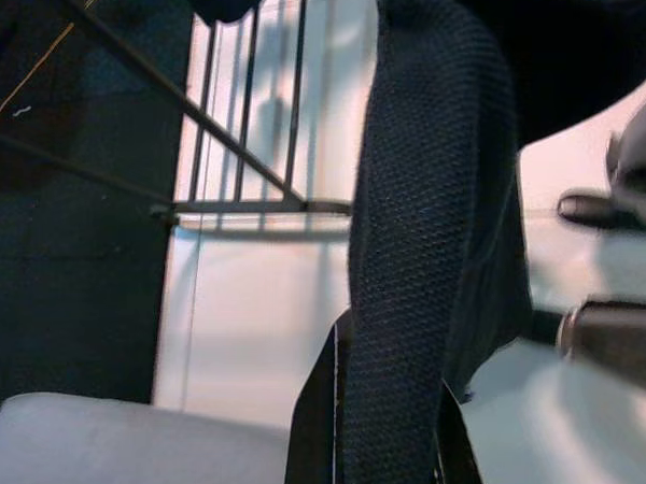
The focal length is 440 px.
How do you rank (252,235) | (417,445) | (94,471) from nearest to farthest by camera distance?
(417,445) → (94,471) → (252,235)

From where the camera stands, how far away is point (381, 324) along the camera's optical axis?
0.204 ft

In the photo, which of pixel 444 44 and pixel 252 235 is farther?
pixel 252 235

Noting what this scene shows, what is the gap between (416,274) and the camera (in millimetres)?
61

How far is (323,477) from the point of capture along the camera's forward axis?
62 mm

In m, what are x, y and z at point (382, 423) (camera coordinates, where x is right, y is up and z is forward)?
(0.008, -0.025, 0.061)

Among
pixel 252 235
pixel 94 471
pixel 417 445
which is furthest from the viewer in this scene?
pixel 252 235

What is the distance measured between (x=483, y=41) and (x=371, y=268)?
3.7 centimetres

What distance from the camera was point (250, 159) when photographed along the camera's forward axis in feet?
2.093

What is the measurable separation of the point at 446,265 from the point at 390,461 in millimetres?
28

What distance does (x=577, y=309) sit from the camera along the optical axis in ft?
1.495

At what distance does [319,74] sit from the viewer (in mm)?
917

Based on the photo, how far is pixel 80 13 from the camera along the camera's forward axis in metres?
0.371

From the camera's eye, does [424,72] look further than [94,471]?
No

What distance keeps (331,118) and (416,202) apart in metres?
0.867

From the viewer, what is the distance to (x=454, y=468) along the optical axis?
0.062 meters

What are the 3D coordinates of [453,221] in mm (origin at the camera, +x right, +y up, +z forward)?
(18, 3, 61)

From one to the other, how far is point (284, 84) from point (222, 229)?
339 millimetres

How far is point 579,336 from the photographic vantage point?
0.439 m

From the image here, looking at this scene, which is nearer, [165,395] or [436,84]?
[436,84]

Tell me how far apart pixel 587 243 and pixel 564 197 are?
0.084m

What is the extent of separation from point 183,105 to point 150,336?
0.624 meters

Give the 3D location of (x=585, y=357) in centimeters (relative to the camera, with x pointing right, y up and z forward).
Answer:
(26.4, -11.7, 43.7)
